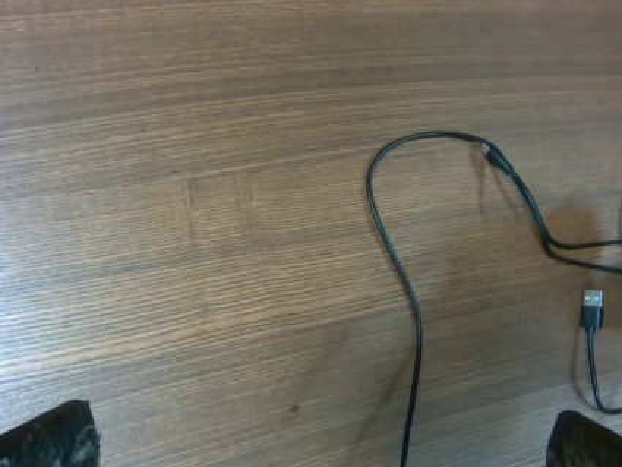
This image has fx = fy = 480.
For alignment with the small plug @ column 593, row 305, is a rightward move of the end effector required? Write 1 for yes and 0 for no. Answer: 1
find the forward offset of the small plug @ column 593, row 305 from the fingertips along the gripper's axis
A rough figure will do. Use a full sentence. Answer: Counting only the direction the gripper points, the small plug @ column 593, row 305 is ahead of the jaw tips by 24 centimeters.
